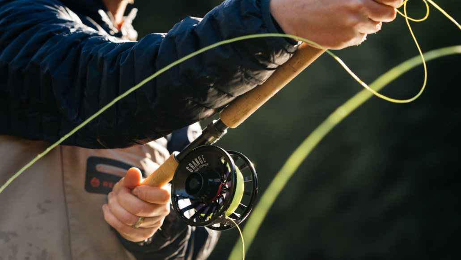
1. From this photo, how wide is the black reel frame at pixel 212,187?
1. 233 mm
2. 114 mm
2.
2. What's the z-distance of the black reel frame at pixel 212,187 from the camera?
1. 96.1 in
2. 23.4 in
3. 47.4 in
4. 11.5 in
2.
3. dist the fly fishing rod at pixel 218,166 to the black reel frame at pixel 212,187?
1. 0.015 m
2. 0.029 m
2.
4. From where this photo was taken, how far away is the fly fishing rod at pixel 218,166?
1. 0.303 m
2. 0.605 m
2.
